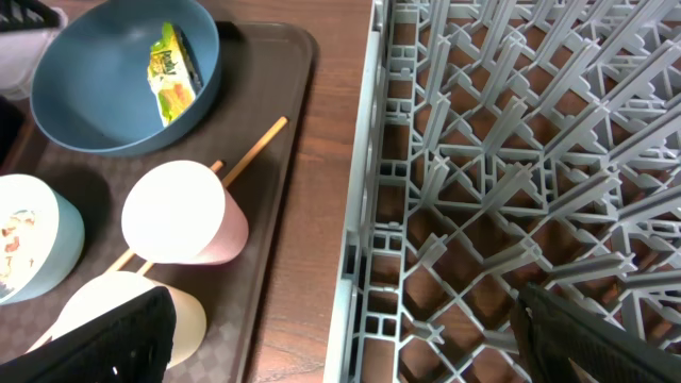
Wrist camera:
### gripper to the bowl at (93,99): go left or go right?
Left

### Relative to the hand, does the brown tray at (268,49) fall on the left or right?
Left

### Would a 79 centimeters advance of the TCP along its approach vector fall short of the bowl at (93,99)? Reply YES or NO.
NO

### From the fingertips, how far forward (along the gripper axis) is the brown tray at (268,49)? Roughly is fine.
About 0.36 meters

